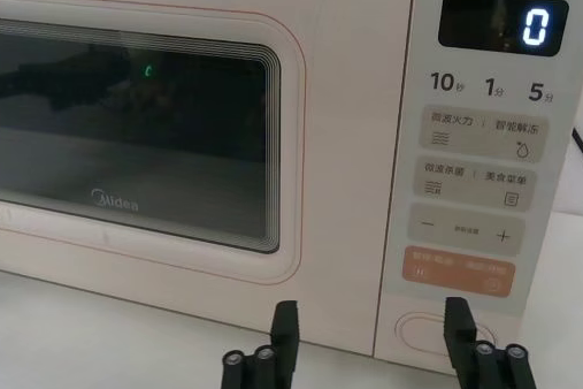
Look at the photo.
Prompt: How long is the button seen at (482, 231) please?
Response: Estimated 58 mm.

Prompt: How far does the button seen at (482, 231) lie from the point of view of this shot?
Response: Depth: 236 mm.

